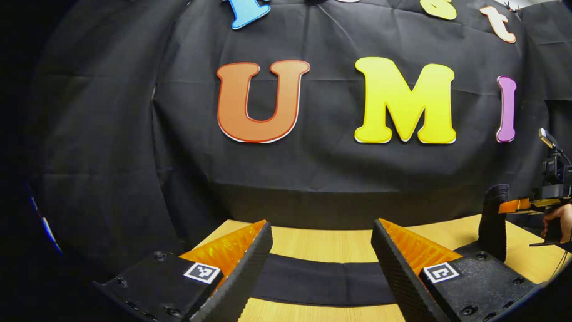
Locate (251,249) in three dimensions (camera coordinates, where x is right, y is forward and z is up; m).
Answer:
(-0.022, 0.104, -0.057)

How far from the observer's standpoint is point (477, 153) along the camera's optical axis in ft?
1.268

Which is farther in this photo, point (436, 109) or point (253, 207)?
point (253, 207)

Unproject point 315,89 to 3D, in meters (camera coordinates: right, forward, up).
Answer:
(0.068, 0.466, 0.200)

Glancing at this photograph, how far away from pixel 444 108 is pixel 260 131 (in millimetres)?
491

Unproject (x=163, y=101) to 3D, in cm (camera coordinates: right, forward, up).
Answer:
(-40.1, 52.7, 19.4)

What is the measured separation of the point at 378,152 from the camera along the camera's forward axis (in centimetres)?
44.8

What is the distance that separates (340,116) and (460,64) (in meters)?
0.430

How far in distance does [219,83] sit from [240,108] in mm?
116

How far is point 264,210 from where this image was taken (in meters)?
0.556

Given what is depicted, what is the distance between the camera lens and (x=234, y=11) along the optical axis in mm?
495

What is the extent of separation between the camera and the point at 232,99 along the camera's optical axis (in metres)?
0.508

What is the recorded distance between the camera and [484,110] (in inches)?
14.20

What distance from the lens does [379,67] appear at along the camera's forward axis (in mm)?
408

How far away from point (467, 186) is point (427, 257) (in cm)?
58.2

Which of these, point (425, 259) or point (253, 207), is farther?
point (253, 207)

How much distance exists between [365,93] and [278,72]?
0.233 metres

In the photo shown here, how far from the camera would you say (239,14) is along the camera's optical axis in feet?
1.632

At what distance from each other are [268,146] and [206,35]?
19.12 inches

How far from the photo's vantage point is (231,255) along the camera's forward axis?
0.095 m
